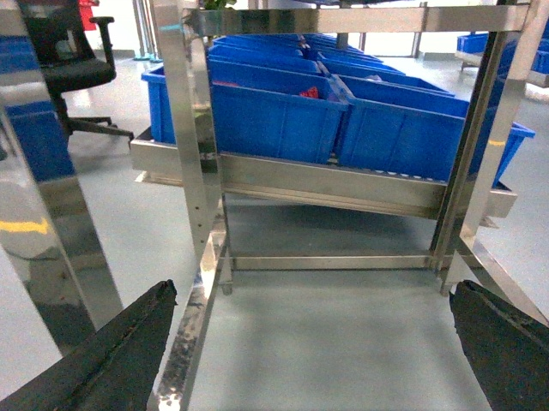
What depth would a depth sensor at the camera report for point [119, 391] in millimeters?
75
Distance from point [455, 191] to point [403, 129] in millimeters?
195
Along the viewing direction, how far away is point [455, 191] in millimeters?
816
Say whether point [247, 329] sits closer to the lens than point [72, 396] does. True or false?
false
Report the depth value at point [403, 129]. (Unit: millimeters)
851
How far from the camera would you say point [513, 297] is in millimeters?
627
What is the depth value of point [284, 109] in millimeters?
811
